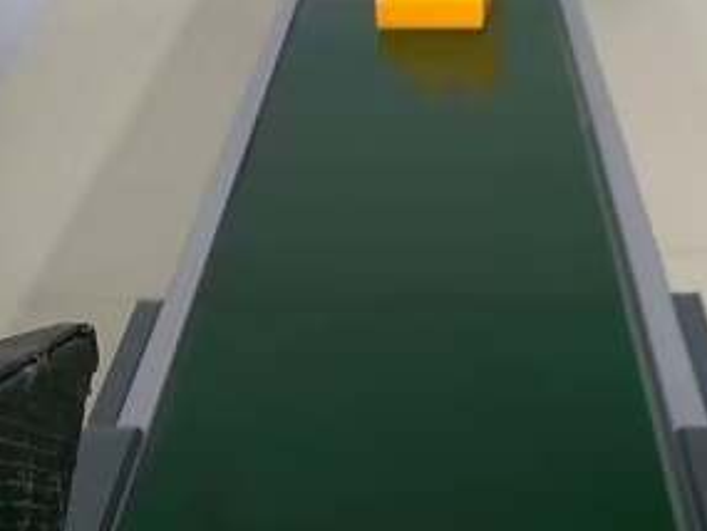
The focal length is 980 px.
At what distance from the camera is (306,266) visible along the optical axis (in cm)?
18.5

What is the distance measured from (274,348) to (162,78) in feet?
1.06

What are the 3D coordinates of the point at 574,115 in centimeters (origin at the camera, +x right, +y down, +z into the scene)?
(5.0, -3.4, 22.4)

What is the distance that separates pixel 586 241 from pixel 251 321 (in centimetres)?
6.5

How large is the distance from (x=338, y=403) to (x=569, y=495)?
0.04 m

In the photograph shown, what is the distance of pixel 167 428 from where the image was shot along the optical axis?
0.15 m

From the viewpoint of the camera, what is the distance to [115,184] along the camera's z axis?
15.09 inches

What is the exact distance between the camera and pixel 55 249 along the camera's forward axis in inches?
13.78

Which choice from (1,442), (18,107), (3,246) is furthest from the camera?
(18,107)

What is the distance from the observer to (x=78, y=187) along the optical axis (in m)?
0.38

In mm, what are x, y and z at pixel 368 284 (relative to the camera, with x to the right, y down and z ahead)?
(3, 3, 179)

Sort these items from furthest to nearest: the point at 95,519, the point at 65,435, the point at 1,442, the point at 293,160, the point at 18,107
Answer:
the point at 18,107, the point at 293,160, the point at 95,519, the point at 65,435, the point at 1,442

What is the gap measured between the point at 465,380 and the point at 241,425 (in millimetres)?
36

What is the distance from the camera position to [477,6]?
26.5 cm

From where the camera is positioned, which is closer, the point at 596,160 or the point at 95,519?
the point at 95,519

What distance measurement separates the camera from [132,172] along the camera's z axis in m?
0.39

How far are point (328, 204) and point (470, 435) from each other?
0.07 meters

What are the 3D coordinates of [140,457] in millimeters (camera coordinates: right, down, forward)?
(-32, 29, 145)

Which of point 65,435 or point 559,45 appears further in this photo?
point 559,45

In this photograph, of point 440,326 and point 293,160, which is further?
point 293,160

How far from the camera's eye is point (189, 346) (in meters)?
0.17

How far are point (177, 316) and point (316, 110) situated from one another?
0.08 metres

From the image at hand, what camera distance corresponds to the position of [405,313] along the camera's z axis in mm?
173
